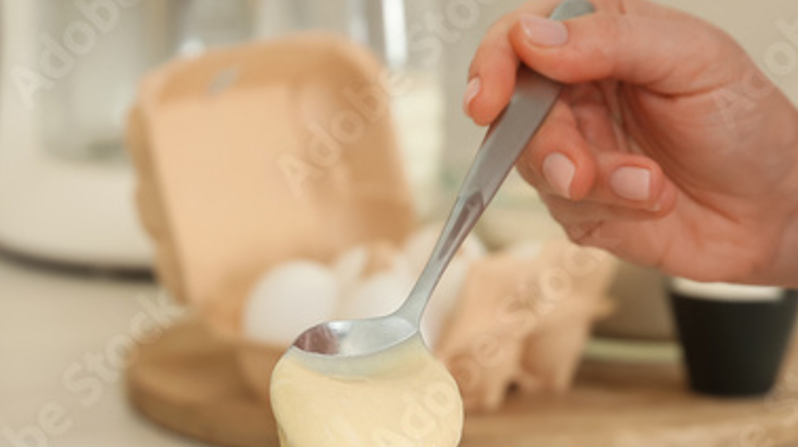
viewer distance to the metal spoon at pixel <459, 222>	0.91 m
the round wooden board at pixel <537, 429> distance from viewpoint	1.32 m
direct distance the round wooden board at pixel <537, 429>–the metal spoon at pixel <459, 222>	0.43 m
distance from the surface at <102, 186> to the surface at <330, 220>	0.22 m
distance from camera to the surface at <102, 186>	1.64 m
proximity winner the surface at <649, 30> vs the surface at <330, 220>	the surface at <649, 30>
measured distance the surface at <273, 167> to the surface at <649, 30>	0.45 m
